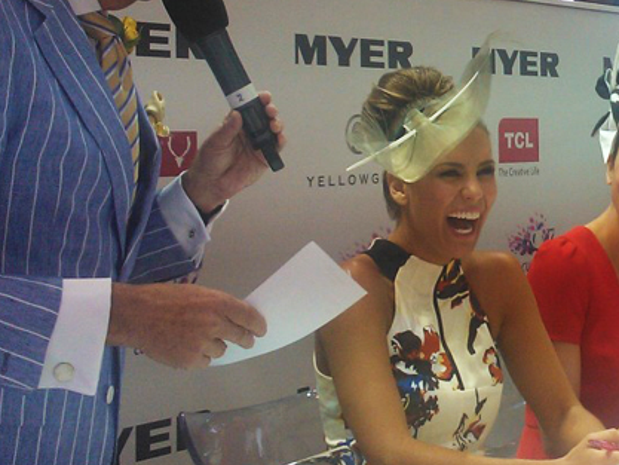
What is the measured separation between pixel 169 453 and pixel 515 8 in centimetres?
154

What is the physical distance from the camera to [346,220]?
2849mm

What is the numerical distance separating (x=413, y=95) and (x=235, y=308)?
100cm

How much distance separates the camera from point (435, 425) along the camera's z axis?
2094mm

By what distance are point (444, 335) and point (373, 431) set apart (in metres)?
0.29

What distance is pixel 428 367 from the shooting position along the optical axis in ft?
6.93

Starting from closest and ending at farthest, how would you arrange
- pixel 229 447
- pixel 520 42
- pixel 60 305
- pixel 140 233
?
pixel 60 305 → pixel 140 233 → pixel 229 447 → pixel 520 42

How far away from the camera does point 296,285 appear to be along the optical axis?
4.44 ft

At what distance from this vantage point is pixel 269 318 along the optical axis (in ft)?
4.48

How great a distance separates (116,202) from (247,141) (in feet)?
0.79

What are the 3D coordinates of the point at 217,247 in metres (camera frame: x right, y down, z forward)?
(-0.18, 0.03, 2.57)

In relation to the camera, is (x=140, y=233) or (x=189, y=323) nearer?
(x=189, y=323)

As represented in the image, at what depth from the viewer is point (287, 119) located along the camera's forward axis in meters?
2.72

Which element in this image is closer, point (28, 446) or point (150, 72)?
point (28, 446)

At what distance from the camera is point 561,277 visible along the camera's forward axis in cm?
252

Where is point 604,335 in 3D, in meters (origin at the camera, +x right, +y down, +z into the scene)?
(0.62, 0.22, 2.53)

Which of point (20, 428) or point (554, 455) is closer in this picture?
point (20, 428)

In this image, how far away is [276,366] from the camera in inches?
105

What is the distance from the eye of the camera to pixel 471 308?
7.29 feet

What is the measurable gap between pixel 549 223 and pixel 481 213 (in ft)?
4.08

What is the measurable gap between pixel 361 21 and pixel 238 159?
1.21 meters

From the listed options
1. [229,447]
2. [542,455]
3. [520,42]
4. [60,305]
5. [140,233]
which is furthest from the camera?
[520,42]

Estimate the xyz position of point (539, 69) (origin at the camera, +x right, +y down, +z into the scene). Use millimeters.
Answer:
(641, -458, 3391)
